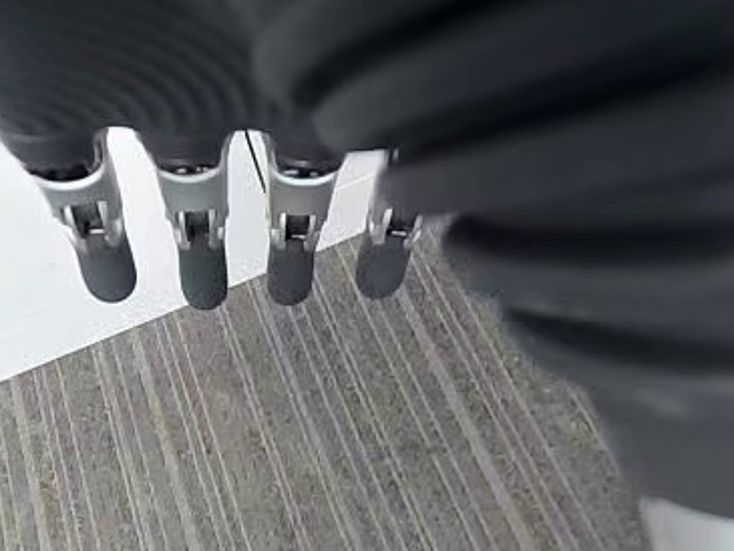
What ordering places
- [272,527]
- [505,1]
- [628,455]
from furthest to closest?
[272,527], [628,455], [505,1]

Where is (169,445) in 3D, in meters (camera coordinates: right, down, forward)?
(-0.201, 0.174, 0.598)

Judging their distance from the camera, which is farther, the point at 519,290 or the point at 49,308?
the point at 49,308

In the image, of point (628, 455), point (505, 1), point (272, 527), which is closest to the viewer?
point (505, 1)

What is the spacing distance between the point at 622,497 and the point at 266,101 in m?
0.58

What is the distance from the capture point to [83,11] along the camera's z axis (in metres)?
0.06

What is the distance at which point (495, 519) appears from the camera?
0.56 metres

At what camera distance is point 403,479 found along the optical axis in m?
0.58

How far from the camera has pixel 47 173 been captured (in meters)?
0.12

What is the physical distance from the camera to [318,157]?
129 millimetres

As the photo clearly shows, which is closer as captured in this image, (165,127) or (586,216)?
(586,216)

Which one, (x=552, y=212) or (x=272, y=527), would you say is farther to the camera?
(x=272, y=527)

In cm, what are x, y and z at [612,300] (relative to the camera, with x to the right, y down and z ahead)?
(2.5, 0.3, 6.6)

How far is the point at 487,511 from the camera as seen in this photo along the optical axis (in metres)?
0.56

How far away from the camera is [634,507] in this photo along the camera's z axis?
1.844ft

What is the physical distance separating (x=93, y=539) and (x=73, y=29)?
61.9 centimetres

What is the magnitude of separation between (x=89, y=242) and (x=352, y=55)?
0.13 metres

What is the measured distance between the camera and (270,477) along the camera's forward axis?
22.85 inches

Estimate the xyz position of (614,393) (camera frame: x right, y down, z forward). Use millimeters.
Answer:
(28, 14, 73)

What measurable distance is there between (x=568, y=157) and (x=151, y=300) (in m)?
0.66

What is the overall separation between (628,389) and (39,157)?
10.0 centimetres

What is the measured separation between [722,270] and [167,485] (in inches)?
23.93

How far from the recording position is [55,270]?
571 mm
